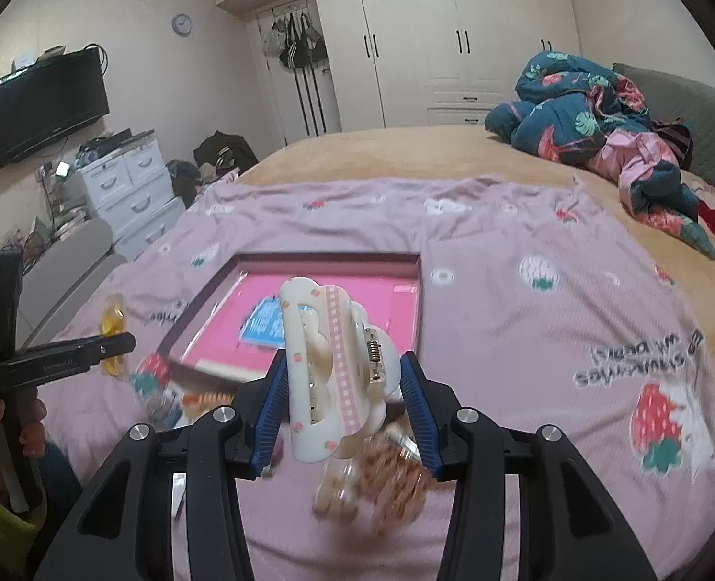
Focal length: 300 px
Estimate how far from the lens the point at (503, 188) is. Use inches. It's about 23.1 in away.
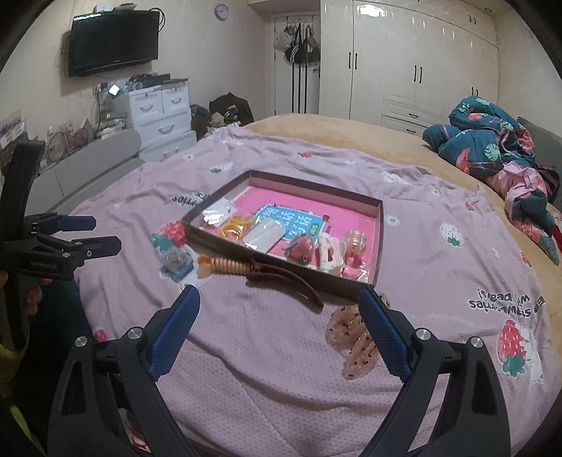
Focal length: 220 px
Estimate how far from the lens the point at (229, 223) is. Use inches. It's about 14.1 in away.
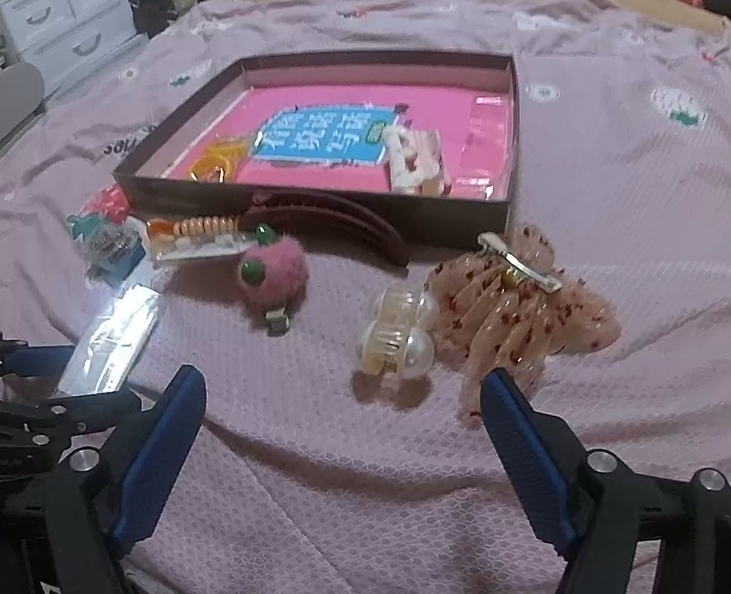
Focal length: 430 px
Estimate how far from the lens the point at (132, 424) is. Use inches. It's about 3.2 in away.
